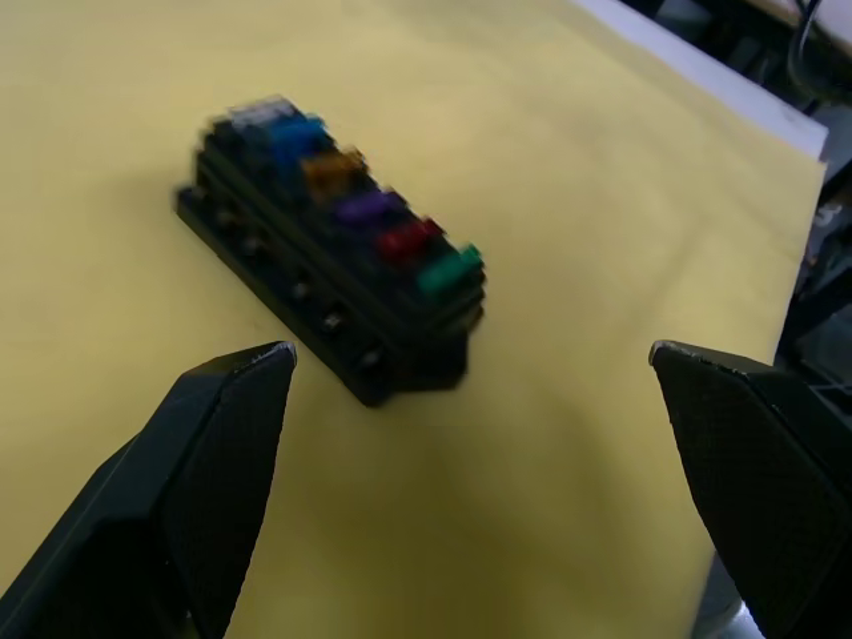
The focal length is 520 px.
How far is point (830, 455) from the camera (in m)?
0.06
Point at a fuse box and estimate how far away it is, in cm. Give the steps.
Pixel: (333, 273)
Edges: (214, 120), (465, 371)
Apparent size = √((465 - 214)² + (371 - 120)²) = 355 px
Real size ≈ 11.2 cm
Depth = focal length · real size / apparent size = 520 · 11.2 / 355 = 16.4 cm
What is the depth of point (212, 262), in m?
0.18
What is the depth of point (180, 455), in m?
0.06
